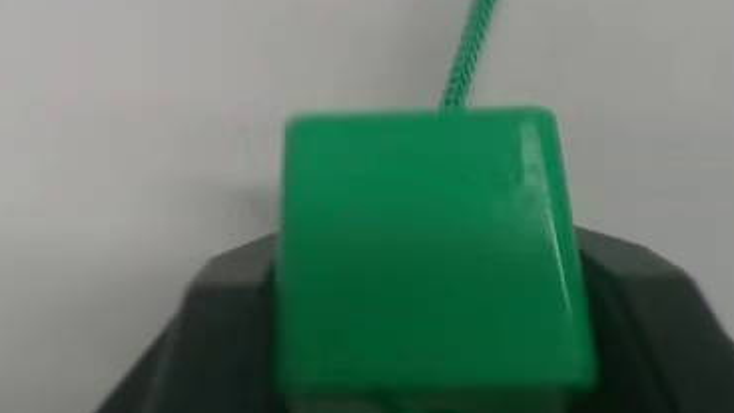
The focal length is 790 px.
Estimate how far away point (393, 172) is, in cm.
7.8
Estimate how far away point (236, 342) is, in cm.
6.5
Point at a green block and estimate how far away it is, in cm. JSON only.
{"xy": [431, 284], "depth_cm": 7.3}
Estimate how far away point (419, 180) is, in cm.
7.7
